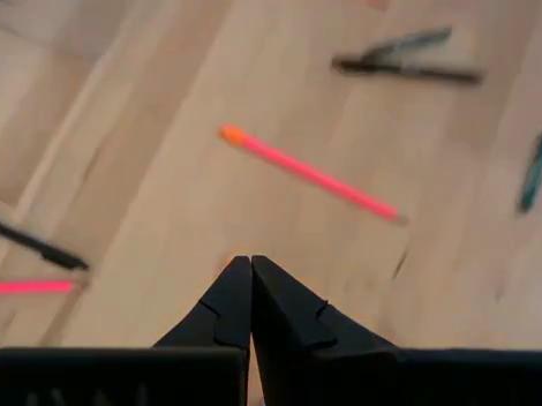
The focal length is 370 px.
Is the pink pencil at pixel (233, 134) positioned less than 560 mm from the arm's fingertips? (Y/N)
Y

